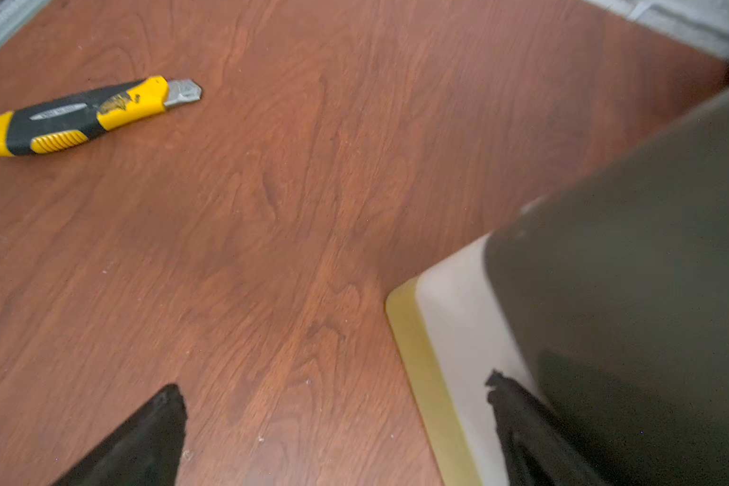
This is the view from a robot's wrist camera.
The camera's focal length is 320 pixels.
Q1. Looking down the gripper's axis, how far ahead of the tips is the yellow-black utility knife near (47, 128)?
A. 17.7 cm
B. 29.7 cm
A1. A

Q2. How far left or right should I steer the arm to line up with the yellow-black utility knife near (47, 128)?
A. left: 22.0 cm
B. right: 22.0 cm
A2. A

Q3. In its own camera frame, must the tool tip rise or drop to point straight at the yellow-black utility knife near (47, 128)?
A. up
B. down
A3. A

